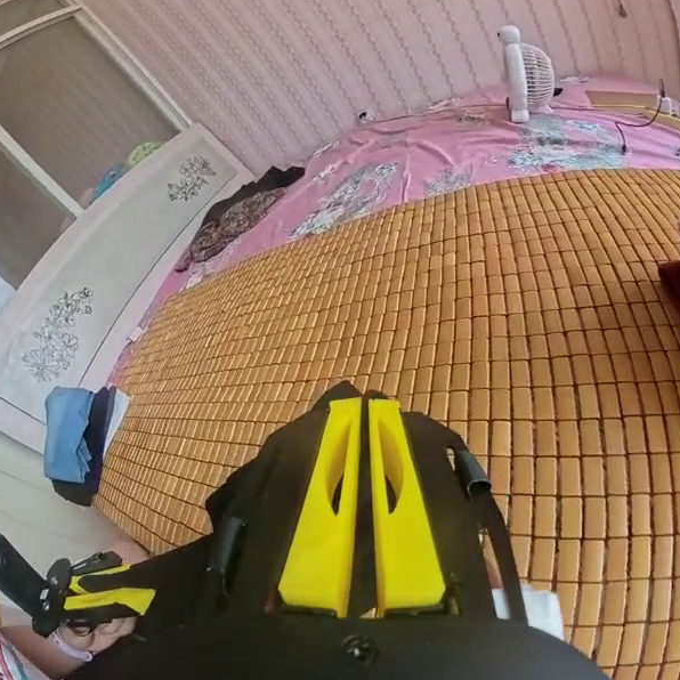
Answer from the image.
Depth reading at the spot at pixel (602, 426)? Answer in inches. 8.6 inches
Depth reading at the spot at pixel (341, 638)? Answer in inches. 1.5 inches
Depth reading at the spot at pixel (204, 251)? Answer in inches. 46.2 inches
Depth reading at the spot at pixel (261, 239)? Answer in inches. 37.3 inches
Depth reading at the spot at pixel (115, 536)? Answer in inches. 19.4 inches
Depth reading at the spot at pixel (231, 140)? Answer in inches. 63.1 inches
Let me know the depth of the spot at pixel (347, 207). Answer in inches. 31.0 inches
